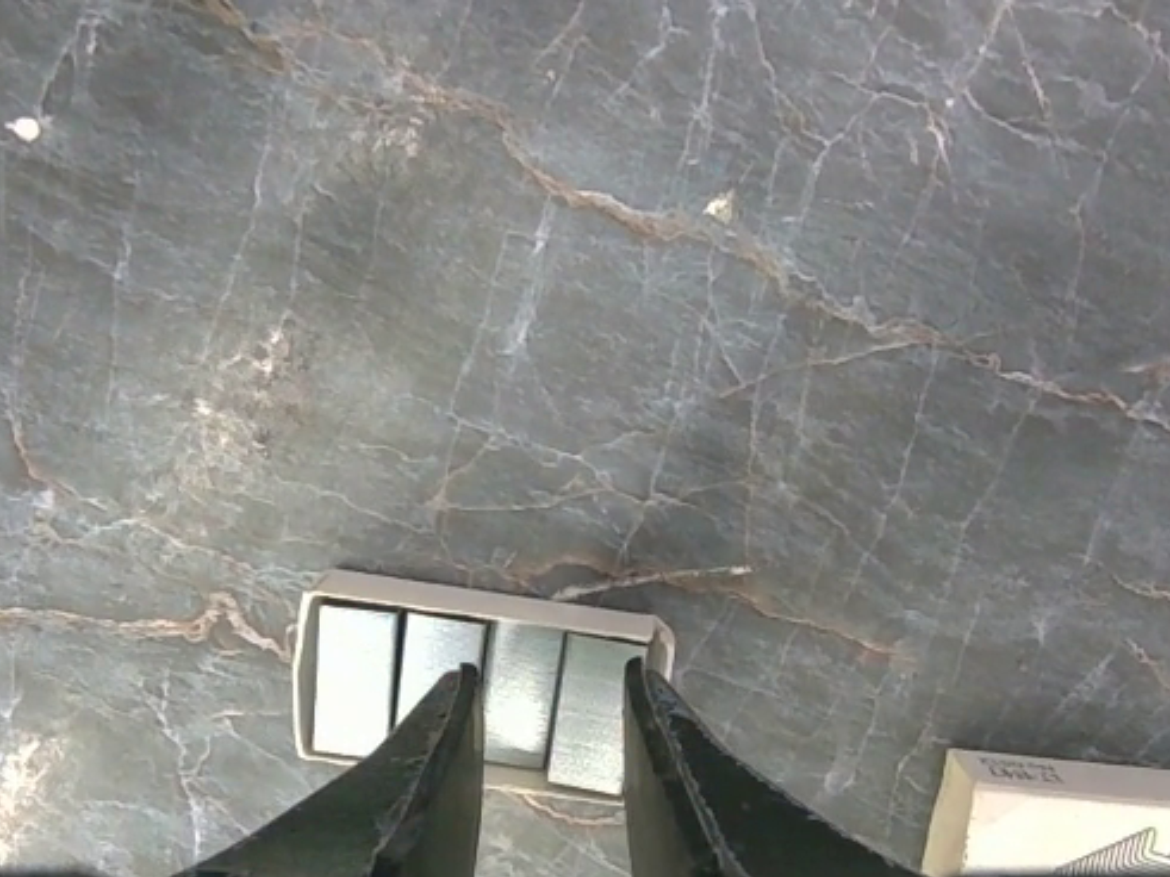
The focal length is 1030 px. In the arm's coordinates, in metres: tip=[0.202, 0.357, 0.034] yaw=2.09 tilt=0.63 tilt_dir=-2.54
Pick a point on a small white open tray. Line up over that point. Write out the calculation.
Small white open tray: pixel (451, 599)
Where the gripper would land: (557, 660)
Error right in the picture ≈ -0.017 m
Error up in the picture ≈ 0.009 m
Picture right, in the arm's axes = (cos(yaw), sin(yaw)) = (cos(2.09), sin(2.09)) = (-0.496, 0.868)
Picture up, in the arm's axes = (-sin(yaw), cos(yaw)) = (-0.868, -0.496)
Move = error right × picture right + error up × picture up = -0.017 × (-0.496, 0.868) + 0.009 × (-0.868, -0.496) = (0.001, -0.019) m
Target = tip + move = (0.202, 0.357) + (0.001, -0.019) = (0.203, 0.338) m
Distance to move = √(0.001² + (-0.019)²) = 0.019 m
Lined up to begin with (within 0.02 m)? 0.019 < 0.02, so yes
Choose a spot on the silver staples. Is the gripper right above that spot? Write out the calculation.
Silver staples: pixel (523, 689)
Where the gripper would land: (557, 660)
Error right in the picture ≈ -0.005 m
Error up in the picture ≈ -0.005 m
Picture right, in the arm's axes = (cos(yaw), sin(yaw)) = (cos(2.09), sin(2.09)) = (-0.496, 0.868)
Picture up, in the arm's axes = (-sin(yaw), cos(yaw)) = (-0.868, -0.496)
Move = error right × picture right + error up × picture up = -0.005 × (-0.496, 0.868) + (-0.005) × (-0.868, -0.496) = (0.007, -0.002) m
Target = tip + move = (0.202, 0.357) + (0.007, -0.002) = (0.209, 0.355) m
Distance to move = √(0.007² + (-0.002)²) = 0.007 m
Lined up (within 0.02 m)? 0.007 < 0.02, so yes
